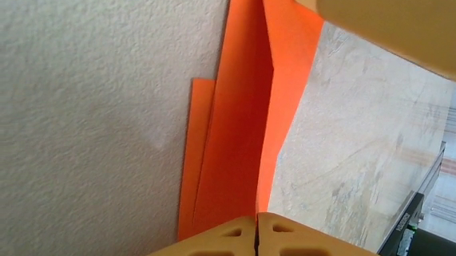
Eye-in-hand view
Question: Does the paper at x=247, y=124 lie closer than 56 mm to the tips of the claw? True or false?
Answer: True

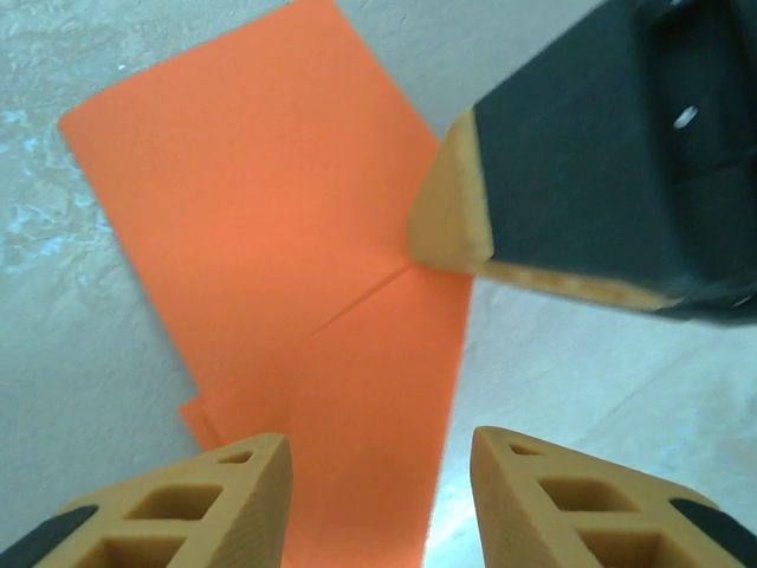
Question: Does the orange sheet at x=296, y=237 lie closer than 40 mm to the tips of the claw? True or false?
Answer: False

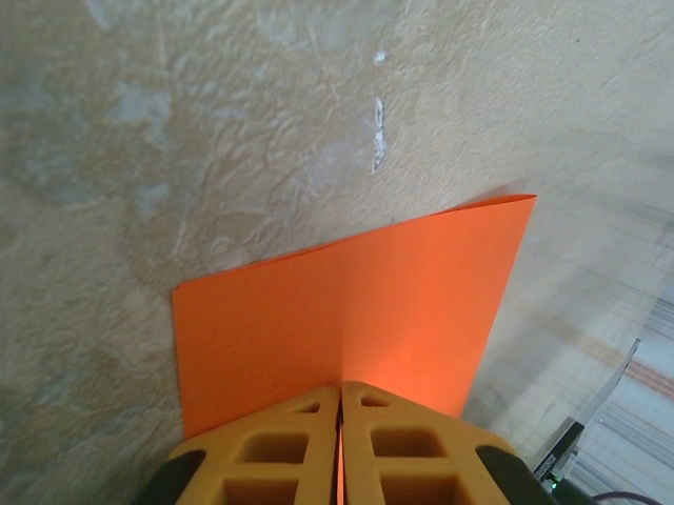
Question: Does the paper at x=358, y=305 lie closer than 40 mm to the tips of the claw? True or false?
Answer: True

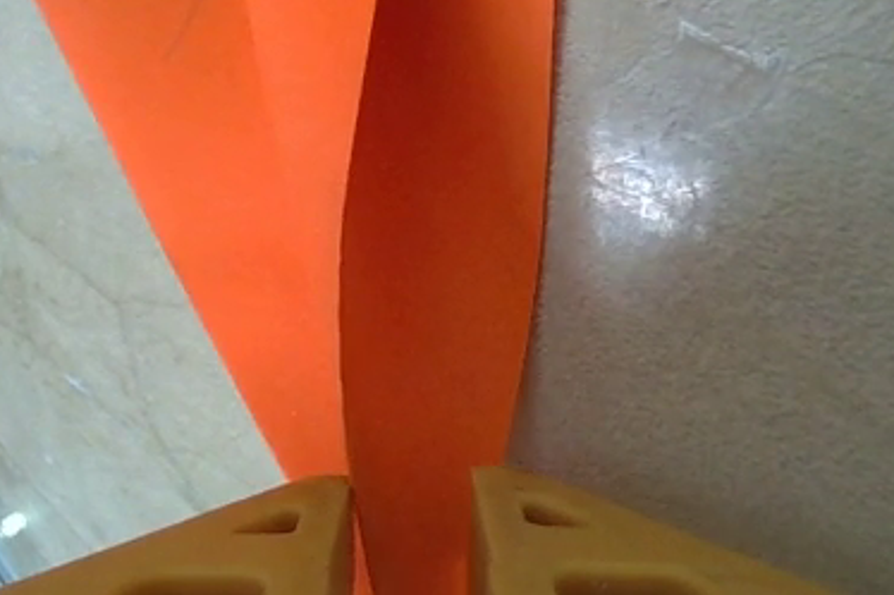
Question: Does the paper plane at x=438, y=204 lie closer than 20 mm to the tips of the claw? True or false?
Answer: False

